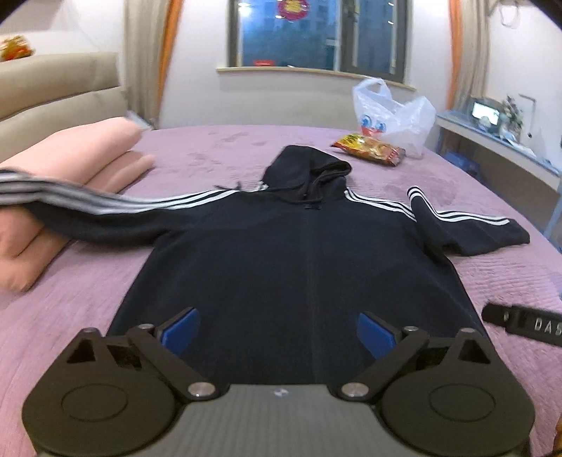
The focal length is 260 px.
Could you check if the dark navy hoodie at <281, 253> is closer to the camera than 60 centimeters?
yes
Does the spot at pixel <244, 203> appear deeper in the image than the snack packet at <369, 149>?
no
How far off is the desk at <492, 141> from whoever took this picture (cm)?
approx. 117.5 centimeters
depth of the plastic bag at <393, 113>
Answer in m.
approx. 1.093 meters
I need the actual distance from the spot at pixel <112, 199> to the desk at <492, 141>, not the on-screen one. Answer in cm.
approx. 194.2 centimeters
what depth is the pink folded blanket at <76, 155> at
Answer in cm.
approx. 42.7 centimeters
